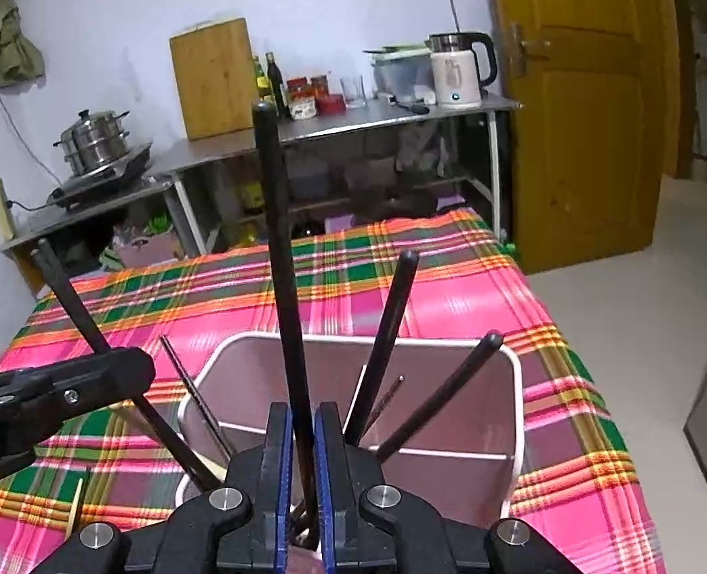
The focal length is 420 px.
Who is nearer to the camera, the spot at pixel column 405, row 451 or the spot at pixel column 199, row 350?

spot at pixel column 405, row 451

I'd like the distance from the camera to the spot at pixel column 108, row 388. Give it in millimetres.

123

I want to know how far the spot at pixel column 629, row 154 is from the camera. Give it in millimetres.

1372

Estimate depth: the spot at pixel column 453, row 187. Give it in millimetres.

1544

